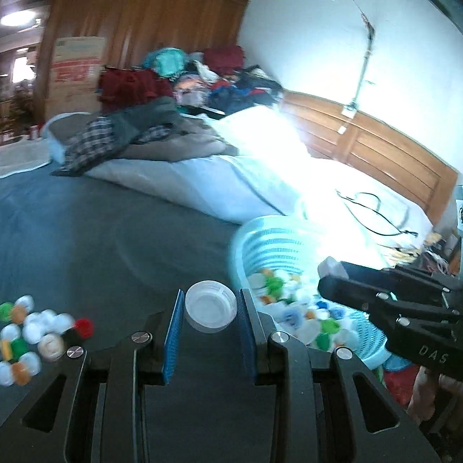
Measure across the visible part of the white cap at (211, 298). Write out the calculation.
Actual size ≈ 2.9 cm
Edge pixels: (211, 280), (211, 332)
Apparent size = 332 - 280 = 52 px
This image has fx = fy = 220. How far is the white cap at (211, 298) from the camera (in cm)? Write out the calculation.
Depth = focal length · actual size / apparent size = 220 · 2.9 / 52 = 12.3 cm
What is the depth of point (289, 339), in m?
0.073
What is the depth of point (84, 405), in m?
0.046
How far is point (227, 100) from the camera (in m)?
1.286
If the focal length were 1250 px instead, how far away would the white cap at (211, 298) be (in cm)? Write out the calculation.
Depth = focal length · actual size / apparent size = 1250 · 2.9 / 52 = 69.7 cm
